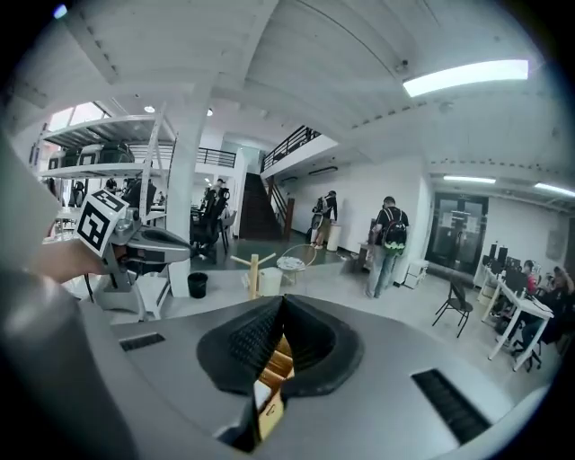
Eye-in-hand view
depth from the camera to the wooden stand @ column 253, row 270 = 41.1 cm
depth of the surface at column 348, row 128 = 207.8 cm
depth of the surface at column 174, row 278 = 131.3 cm
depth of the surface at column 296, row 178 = 554.9 cm
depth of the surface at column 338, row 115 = 178.3 cm
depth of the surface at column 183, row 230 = 131.2 cm
